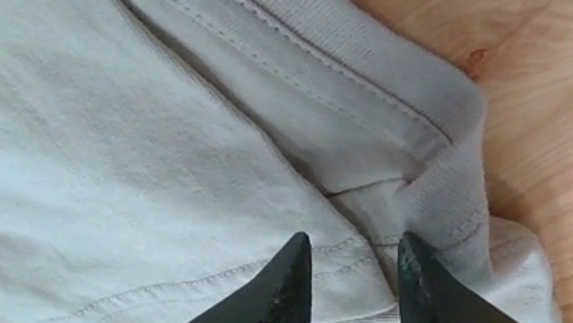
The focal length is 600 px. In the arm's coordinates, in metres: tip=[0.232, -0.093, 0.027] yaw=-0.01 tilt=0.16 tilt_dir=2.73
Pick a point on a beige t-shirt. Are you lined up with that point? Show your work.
Beige t-shirt: pixel (108, 129)
Going straight down, the gripper lands at: (358, 221)
Offset right in the picture ≈ -0.060 m
Offset up in the picture ≈ 0.026 m
Picture right, in the arm's axes = (cos(yaw), sin(yaw)) = (cos(-0.01), sin(-0.01)) = (1.000, -0.010)
Picture up, in the arm's axes = (-sin(yaw), cos(yaw)) = (0.010, 1.000)
Move = offset right · picture right + offset up · picture up = -0.060 · (1.000, -0.010) + 0.026 · (0.010, 1.000) = (-0.060, 0.027) m
New position = tip + move = (0.232, -0.093) + (-0.060, 0.027) = (0.172, -0.066) m
Distance to move = √((-0.060)² + 0.027²) = 0.066 m
Lined up (within 0.02 m)? 0.066 ≥ 0.02, so no
